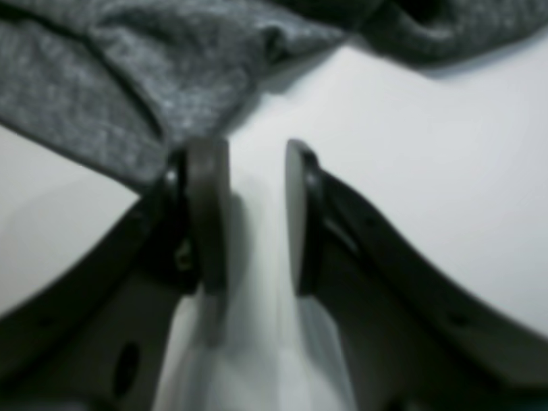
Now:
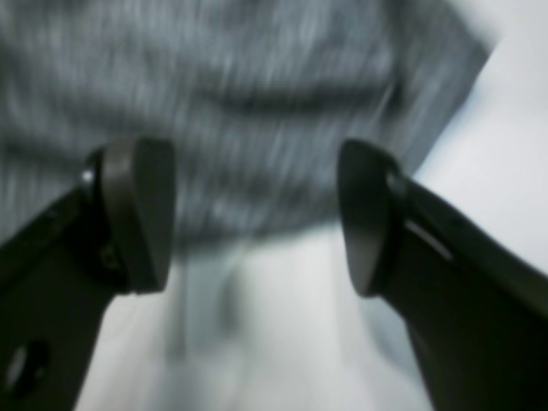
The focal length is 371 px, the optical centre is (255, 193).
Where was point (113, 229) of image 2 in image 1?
on the gripper
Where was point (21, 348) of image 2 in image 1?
on the gripper
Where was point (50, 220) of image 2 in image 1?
on the gripper
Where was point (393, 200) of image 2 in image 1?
on the gripper
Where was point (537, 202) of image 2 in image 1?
out of view
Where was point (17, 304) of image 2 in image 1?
on the gripper
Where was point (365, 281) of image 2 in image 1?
on the gripper
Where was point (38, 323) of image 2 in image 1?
on the gripper
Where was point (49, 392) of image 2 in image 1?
on the gripper
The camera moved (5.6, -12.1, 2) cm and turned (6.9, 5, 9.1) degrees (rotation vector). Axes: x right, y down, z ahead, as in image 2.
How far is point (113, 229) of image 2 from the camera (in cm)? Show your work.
Same point in image 1: it moves with the camera, so can't triangulate
Depth by eye: about 8.0 cm
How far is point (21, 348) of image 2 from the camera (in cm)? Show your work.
Same point in image 1: it moves with the camera, so can't triangulate
Depth by eye: about 6.2 cm
